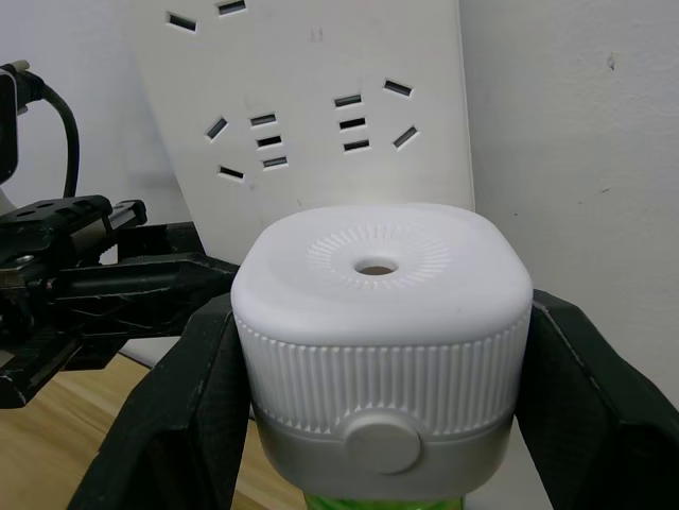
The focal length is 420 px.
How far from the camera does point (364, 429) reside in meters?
0.07

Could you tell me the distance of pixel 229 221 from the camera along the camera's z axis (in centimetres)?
12.4

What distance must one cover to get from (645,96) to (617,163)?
22mm

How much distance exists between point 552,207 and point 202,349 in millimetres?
142

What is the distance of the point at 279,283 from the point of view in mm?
74

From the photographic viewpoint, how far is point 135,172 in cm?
26.1

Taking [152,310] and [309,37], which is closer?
[309,37]

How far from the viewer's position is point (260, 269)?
7.8 cm

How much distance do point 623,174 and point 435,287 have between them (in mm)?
113

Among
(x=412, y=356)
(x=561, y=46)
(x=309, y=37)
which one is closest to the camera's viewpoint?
(x=412, y=356)

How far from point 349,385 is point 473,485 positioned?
0.113 feet

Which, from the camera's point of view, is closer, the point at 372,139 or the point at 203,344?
the point at 203,344

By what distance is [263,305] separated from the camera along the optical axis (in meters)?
0.07

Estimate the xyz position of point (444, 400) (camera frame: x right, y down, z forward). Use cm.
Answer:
(1.7, 2.4, 6.7)

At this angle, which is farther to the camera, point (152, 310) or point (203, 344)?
point (152, 310)

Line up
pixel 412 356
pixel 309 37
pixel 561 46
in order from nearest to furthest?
1. pixel 412 356
2. pixel 309 37
3. pixel 561 46

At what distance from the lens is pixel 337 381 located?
0.215 feet

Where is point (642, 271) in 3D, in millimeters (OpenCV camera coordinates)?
(116, 7, 157)

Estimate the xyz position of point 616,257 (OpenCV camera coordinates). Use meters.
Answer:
(0.107, 0.002, 0.159)

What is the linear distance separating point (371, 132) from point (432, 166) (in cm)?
1.8

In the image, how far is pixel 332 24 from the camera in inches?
3.78

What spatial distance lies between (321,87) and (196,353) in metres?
0.07

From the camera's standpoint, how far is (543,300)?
80 mm
